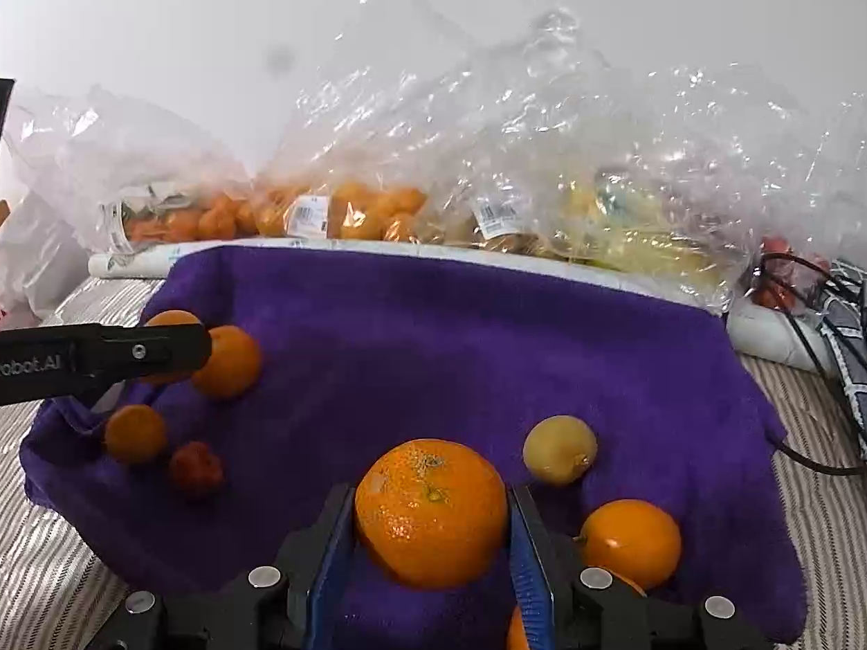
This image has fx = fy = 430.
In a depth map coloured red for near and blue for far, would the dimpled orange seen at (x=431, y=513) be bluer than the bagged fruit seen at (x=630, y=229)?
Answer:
no
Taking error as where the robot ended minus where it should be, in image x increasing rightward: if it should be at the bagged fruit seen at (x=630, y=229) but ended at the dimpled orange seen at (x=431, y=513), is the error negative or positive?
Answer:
negative
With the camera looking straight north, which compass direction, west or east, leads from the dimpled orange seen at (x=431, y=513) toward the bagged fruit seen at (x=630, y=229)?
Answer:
east
